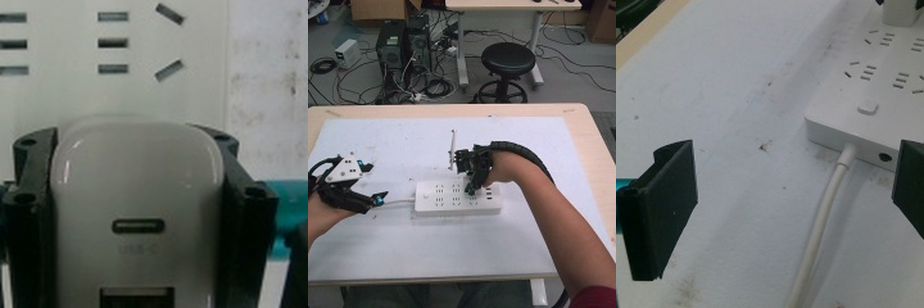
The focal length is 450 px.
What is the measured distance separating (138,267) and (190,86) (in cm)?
4.7

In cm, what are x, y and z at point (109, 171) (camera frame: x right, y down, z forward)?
(-0.9, 0.4, 9.0)

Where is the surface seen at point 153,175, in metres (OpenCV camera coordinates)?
(0.000, 0.004, 0.091)

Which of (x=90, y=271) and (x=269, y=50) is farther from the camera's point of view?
(x=269, y=50)

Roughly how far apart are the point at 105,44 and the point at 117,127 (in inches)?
1.17

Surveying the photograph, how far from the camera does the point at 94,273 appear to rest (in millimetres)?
92

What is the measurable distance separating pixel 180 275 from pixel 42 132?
0.048 metres

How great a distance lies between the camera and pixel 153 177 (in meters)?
0.091

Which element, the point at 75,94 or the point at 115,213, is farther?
the point at 75,94

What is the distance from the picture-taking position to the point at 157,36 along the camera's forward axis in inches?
4.46

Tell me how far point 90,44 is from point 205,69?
29 mm

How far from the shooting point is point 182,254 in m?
0.094

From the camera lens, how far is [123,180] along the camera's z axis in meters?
0.090

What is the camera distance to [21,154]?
10.3 centimetres

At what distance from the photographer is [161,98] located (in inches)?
4.51

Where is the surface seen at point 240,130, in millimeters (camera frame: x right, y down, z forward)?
(27, -7, 152)

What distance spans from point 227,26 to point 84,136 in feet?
0.162

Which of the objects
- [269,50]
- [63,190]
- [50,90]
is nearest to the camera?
[63,190]

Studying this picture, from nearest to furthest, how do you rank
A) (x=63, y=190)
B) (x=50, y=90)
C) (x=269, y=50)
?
(x=63, y=190) < (x=50, y=90) < (x=269, y=50)

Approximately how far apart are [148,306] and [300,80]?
3.68 inches

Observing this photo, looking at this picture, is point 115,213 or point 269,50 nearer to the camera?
point 115,213

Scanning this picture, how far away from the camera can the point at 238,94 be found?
0.151m

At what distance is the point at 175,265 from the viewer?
0.307ft
